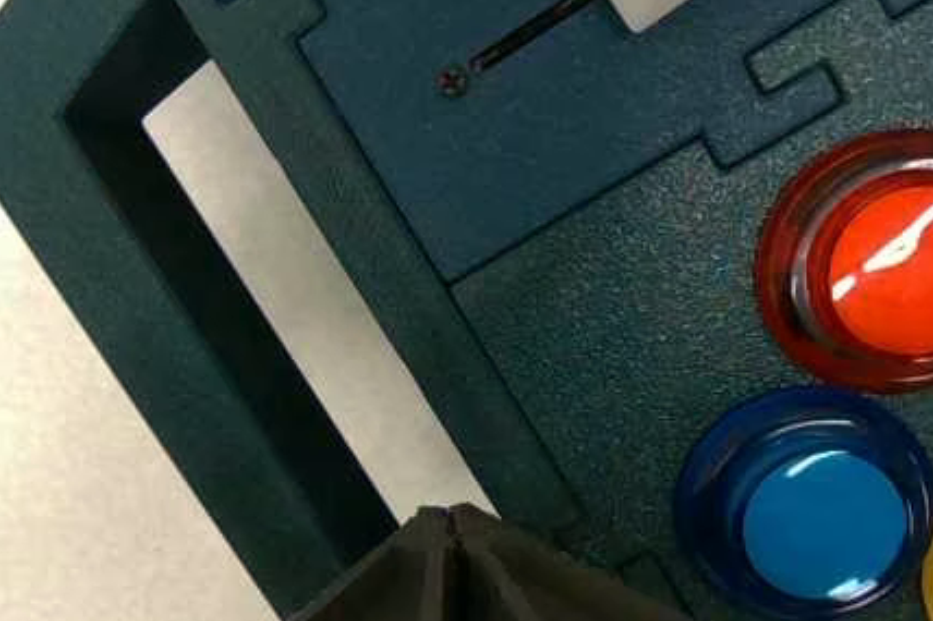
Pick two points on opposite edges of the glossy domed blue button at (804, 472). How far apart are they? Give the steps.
Actual size ≈ 2.9 cm
Endpoints: (804, 388), (804, 617)
Size in pixels = 617 − 388 = 229 px
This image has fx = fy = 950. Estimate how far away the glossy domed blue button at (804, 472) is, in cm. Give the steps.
Depth = focal length × actual size ÷ size in pixels = 950 × 2.9 ÷ 229 = 12.0 cm
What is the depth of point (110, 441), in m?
0.211
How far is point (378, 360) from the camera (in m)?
0.199
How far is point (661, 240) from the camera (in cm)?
11.5
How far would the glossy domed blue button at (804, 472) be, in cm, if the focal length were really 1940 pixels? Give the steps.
Depth = focal length × actual size ÷ size in pixels = 1940 × 2.9 ÷ 229 = 24.6 cm
